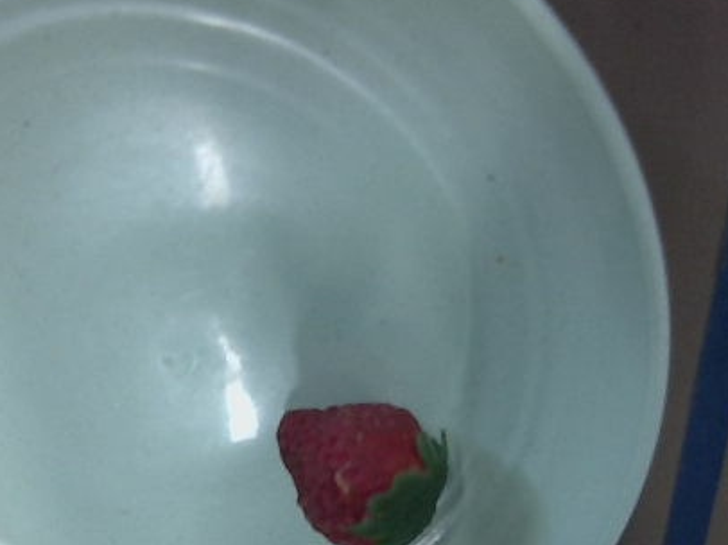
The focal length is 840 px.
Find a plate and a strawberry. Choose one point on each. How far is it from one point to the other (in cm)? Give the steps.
Plate: at (95, 223), depth ~ 16.4 cm
Strawberry: at (366, 470), depth ~ 16.6 cm
Offset across the image ~ 7.2 cm
Depth offset = 16.6 - 16.4 = 0.2 cm
Straight-line distance = sqrt(offset across the image**2 + depth offset**2) = sqrt(7.2**2 + 0.2**2) = 7.2 cm
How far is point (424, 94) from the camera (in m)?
0.14
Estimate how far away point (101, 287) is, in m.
0.17
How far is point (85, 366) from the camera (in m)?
0.18
